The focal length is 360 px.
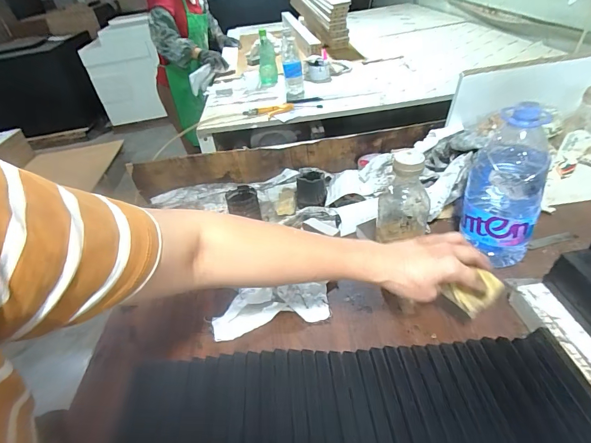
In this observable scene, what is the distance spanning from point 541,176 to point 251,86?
124.0 centimetres

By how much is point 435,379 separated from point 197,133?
106.5 cm

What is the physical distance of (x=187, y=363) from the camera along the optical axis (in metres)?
0.468

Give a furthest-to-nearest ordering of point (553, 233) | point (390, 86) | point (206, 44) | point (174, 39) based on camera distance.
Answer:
1. point (206, 44)
2. point (174, 39)
3. point (390, 86)
4. point (553, 233)

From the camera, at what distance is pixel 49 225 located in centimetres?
21.7

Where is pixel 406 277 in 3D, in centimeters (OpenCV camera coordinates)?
(12.5, 6.3, 40.8)

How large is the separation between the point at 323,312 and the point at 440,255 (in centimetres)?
21.0

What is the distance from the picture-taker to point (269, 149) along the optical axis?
0.849 metres

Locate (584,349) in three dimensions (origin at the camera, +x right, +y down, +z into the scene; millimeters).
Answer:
(335, 148, 420)

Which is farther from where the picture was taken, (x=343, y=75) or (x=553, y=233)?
(x=343, y=75)

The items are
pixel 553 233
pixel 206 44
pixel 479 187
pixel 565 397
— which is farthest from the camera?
pixel 206 44

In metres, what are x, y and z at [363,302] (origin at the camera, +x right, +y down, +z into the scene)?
(0.105, 0.127, 0.563)

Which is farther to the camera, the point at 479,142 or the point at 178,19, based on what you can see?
the point at 178,19

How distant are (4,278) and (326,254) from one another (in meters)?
0.274

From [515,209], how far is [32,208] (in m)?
0.561

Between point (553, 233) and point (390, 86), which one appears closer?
point (553, 233)

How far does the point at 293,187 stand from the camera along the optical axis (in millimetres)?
851

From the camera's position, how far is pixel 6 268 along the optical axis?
0.635 ft

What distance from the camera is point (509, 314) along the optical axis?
20.36 inches

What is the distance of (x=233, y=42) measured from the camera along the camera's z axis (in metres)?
2.043

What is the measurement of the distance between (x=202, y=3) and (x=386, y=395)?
2247 mm

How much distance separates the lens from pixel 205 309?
0.575m

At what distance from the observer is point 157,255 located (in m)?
0.291
